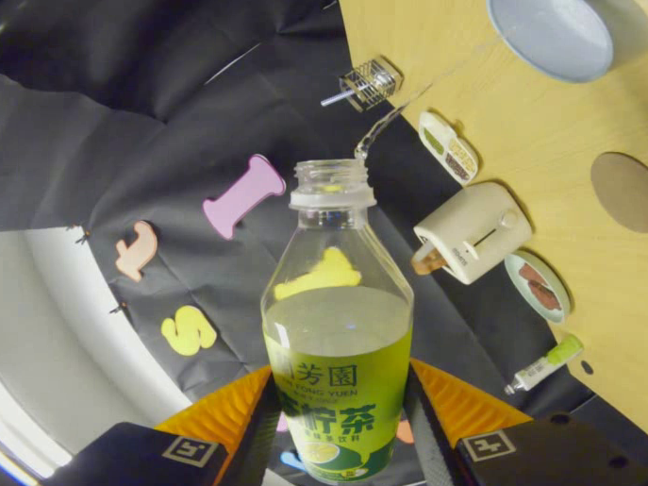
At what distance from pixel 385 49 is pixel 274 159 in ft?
1.58

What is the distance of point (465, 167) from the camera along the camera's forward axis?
0.63 metres

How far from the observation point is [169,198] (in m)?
0.96

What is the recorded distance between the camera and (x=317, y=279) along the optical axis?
9.7 centimetres

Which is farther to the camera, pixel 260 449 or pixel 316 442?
pixel 316 442

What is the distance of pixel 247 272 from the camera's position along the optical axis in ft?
3.07

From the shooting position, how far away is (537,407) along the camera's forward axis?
65.0 centimetres

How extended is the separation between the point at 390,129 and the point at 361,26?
342 mm

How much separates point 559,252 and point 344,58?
826mm

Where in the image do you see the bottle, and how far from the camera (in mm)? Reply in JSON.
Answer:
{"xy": [338, 338], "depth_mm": 91}

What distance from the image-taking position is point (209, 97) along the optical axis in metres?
0.87

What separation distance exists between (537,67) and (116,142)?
3.811 ft

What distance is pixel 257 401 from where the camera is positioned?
9.6cm

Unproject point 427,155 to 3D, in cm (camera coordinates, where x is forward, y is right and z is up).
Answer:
(73.4, 26.9, 26.5)

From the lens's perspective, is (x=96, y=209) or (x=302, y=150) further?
(x=96, y=209)

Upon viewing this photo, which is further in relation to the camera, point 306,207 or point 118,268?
point 118,268

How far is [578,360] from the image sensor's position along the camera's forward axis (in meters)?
0.62

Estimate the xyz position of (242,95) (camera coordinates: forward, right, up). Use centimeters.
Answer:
(84.2, -26.8, 53.8)
